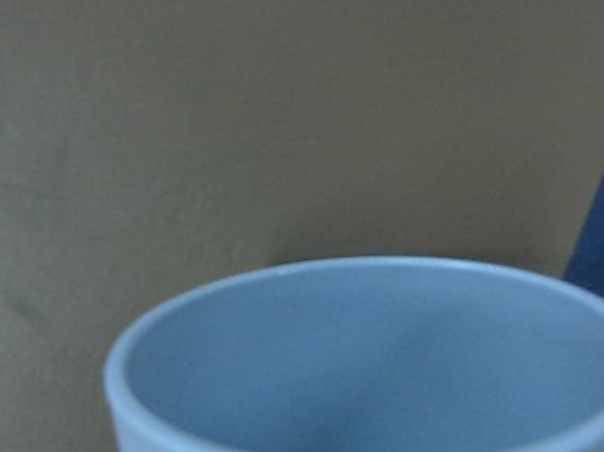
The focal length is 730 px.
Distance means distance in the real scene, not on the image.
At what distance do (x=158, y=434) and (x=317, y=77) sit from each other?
0.076 metres

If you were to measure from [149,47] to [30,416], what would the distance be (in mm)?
80

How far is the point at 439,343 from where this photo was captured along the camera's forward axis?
0.145 meters

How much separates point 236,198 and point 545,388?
73 millimetres

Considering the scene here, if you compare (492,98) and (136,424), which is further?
(492,98)

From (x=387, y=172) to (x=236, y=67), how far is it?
0.036 meters

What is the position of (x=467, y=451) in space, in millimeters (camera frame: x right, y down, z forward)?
(34, 47, 148)

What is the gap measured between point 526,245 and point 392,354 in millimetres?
36

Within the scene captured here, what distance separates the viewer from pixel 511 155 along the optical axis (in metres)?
0.147

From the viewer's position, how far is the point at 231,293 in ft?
0.477

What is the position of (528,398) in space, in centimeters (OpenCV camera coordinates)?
(4.5, 3.5, 14.2)

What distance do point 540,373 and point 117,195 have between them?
92 millimetres

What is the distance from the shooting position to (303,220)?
0.149 metres

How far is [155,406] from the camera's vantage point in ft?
0.447

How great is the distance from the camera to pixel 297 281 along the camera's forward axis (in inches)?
5.76

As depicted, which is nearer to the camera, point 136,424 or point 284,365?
point 136,424

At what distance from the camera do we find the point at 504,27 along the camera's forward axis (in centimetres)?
14.4

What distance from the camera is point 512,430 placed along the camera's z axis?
144 millimetres

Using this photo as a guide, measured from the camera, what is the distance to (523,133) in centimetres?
14.6

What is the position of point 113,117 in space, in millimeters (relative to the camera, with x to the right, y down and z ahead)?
(-37, -21, 146)
